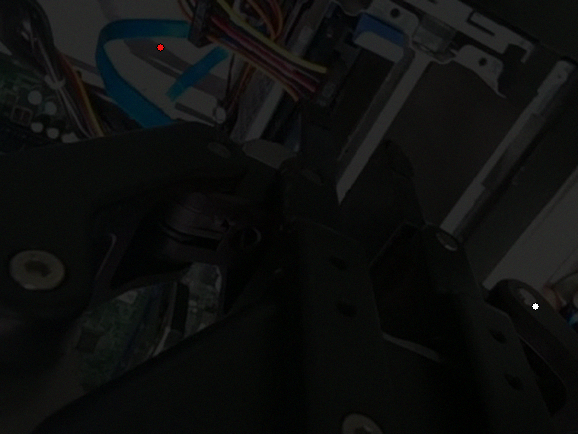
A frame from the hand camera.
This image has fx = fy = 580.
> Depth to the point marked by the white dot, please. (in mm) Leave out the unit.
120
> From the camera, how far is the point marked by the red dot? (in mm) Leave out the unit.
343
